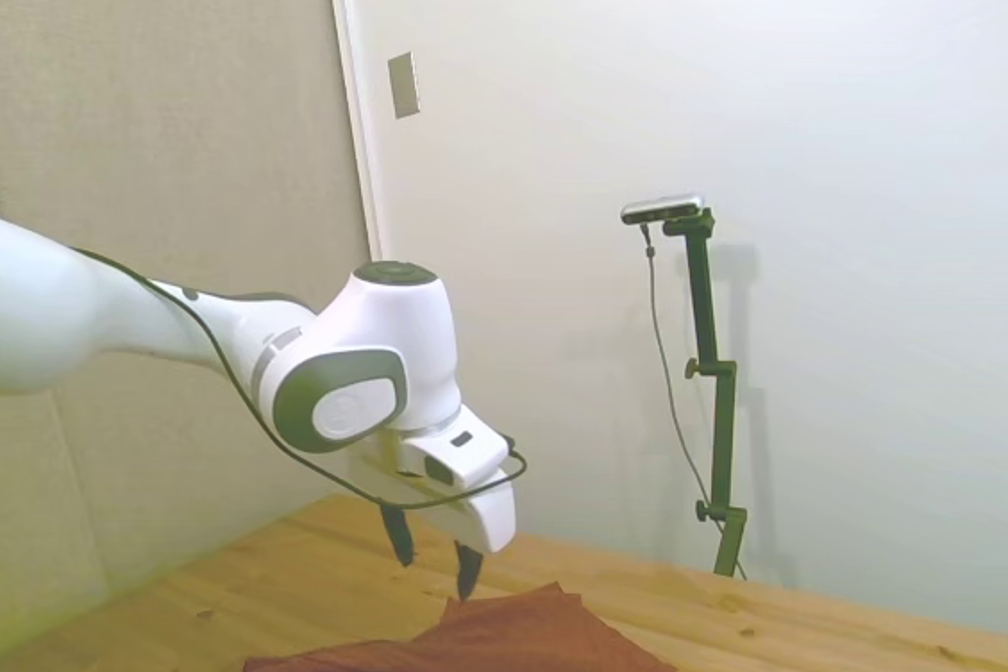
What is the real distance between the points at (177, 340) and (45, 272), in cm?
16.6
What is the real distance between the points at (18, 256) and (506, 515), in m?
0.42
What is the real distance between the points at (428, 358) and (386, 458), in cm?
11.1
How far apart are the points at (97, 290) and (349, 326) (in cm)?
17.6
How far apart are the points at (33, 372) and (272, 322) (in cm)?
20.3
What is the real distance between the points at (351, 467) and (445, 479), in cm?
16.8
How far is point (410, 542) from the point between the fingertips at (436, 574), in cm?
4.5
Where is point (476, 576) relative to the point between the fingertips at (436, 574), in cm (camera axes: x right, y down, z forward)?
4.0, -0.7, -3.8
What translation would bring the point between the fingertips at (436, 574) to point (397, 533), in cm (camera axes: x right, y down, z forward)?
-4.2, -4.5, -0.4
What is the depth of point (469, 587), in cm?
71.5
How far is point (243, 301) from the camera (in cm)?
61.6
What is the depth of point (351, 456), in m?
0.73
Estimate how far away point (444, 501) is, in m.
0.65
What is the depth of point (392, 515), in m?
0.74
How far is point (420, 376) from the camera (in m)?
0.58
